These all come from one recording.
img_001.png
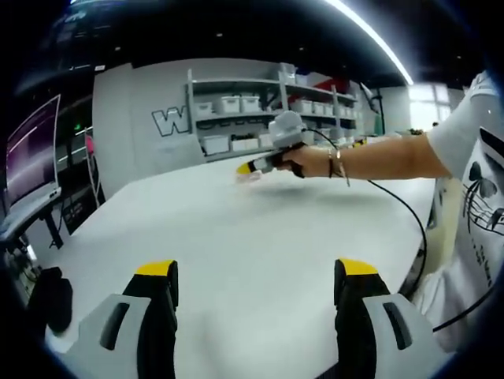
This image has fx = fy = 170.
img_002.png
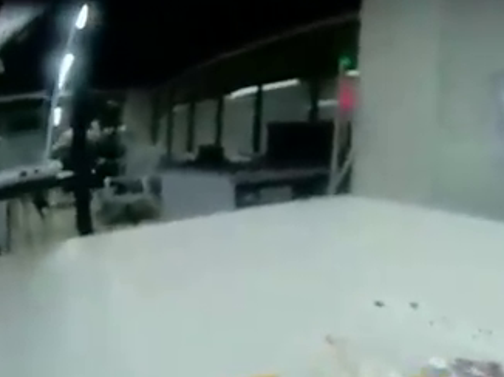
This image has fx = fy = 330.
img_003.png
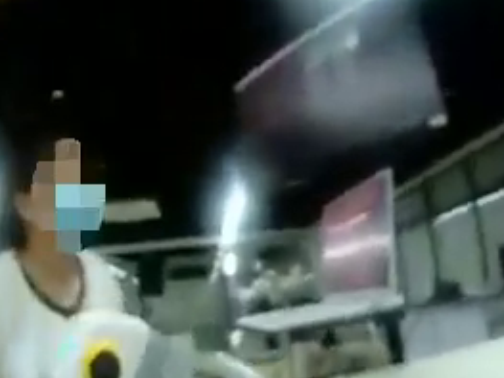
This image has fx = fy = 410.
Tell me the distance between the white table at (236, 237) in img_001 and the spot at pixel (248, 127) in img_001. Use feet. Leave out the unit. 10.3
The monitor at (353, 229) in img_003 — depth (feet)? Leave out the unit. 2.8
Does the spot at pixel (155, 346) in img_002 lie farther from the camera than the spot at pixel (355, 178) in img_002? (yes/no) No
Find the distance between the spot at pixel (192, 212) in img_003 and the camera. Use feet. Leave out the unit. 14.5
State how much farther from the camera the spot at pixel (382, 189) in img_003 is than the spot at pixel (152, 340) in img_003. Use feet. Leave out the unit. 1.7
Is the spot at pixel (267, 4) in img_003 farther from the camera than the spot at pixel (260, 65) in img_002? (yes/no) No
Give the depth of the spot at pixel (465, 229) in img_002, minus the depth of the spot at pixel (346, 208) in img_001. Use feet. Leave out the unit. 1.0
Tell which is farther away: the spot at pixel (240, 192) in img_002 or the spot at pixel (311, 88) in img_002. spot at pixel (311, 88) in img_002
